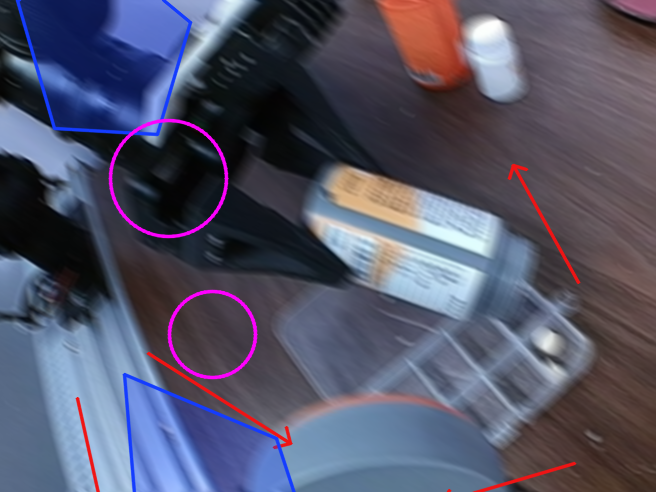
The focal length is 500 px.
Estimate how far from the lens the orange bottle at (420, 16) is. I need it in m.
0.330
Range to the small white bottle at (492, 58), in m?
0.319
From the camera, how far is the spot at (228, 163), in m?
0.222
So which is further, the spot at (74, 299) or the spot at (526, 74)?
spot at (74, 299)
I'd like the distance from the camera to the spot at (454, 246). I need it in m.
0.206
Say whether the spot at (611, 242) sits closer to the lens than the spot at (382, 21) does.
yes
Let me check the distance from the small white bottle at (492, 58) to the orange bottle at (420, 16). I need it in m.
0.062
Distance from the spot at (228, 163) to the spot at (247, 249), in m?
0.040
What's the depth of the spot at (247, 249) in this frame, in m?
0.228
